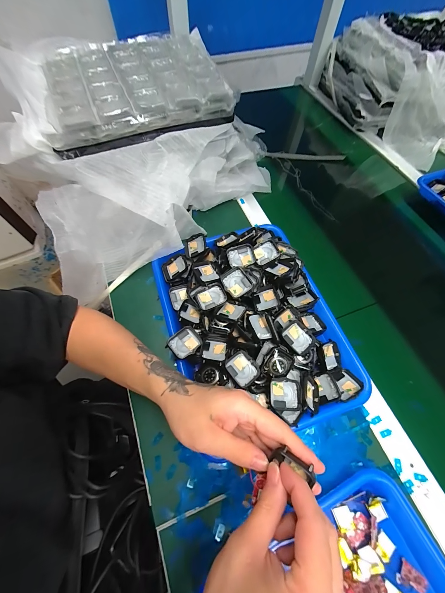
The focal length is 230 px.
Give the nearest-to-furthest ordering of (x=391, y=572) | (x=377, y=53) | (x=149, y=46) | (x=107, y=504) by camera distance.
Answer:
(x=391, y=572)
(x=107, y=504)
(x=149, y=46)
(x=377, y=53)

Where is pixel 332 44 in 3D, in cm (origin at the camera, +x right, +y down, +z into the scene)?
(31.7, -72.6, 65.9)

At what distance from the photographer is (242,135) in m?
0.47

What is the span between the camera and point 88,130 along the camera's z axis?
33.8cm

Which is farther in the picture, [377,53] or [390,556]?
[377,53]

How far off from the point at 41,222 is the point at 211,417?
1.62 meters

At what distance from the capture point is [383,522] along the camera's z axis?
0.27 meters

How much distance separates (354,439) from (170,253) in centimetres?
39.3

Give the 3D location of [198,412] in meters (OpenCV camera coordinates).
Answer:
(-0.021, 0.105, 0.208)

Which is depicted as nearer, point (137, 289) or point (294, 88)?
point (137, 289)

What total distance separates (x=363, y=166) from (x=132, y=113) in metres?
0.65

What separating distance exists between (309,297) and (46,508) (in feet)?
1.34

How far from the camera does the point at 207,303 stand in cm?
33.9

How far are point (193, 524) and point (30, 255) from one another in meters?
1.45

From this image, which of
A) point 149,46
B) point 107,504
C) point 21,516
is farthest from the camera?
point 149,46

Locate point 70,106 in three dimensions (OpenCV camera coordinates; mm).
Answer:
(-232, -291, 350)

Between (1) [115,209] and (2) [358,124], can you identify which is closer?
(1) [115,209]

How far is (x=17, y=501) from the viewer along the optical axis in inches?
8.46

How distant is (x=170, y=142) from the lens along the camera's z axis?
1.195ft

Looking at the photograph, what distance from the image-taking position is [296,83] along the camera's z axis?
79.3 centimetres

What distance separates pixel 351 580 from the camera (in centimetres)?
23.9

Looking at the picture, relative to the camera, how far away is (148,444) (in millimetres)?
303

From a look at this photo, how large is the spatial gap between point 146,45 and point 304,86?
0.57m
